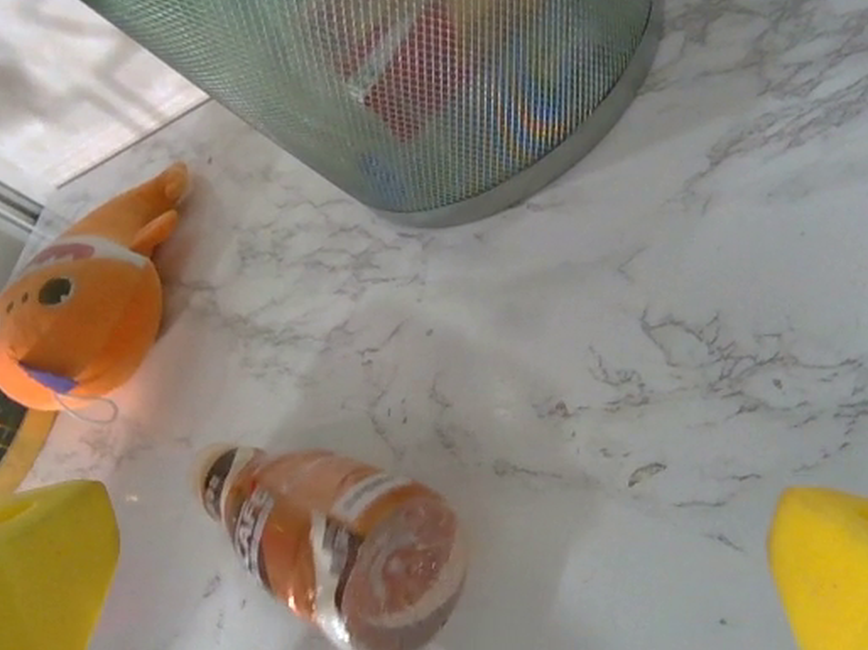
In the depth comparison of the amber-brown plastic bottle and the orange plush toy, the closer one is the amber-brown plastic bottle.
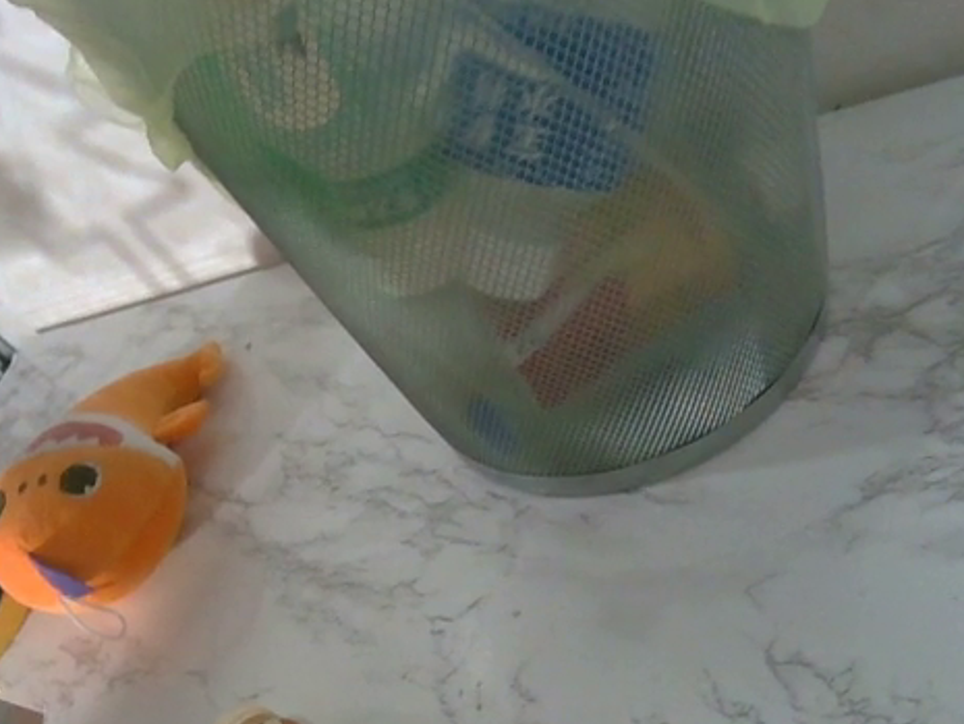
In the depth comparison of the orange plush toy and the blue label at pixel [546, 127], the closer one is the blue label.
